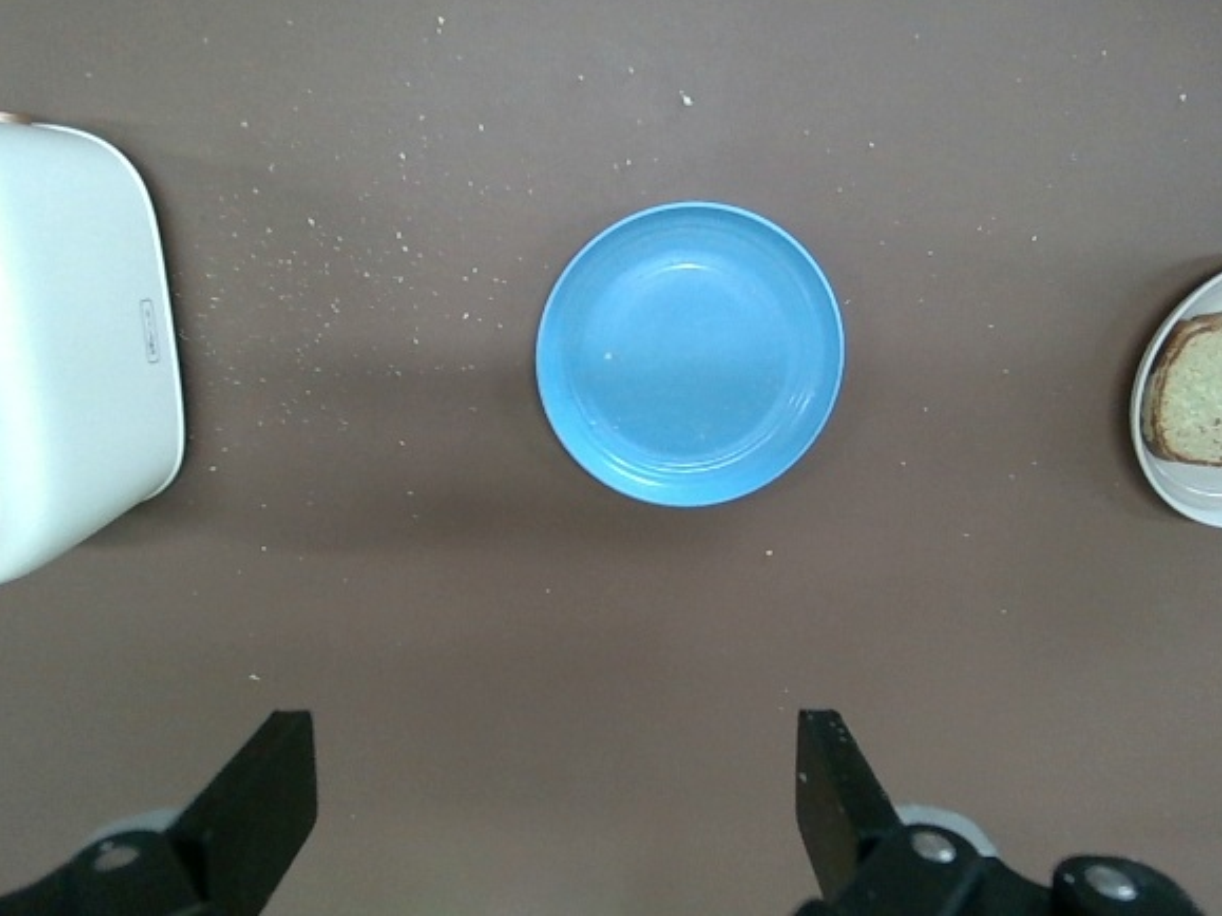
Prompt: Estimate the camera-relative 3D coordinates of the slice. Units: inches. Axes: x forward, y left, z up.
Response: (22.5, -16.7, 0.4)

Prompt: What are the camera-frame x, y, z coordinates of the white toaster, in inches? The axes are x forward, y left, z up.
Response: (15.3, 10.5, -0.2)

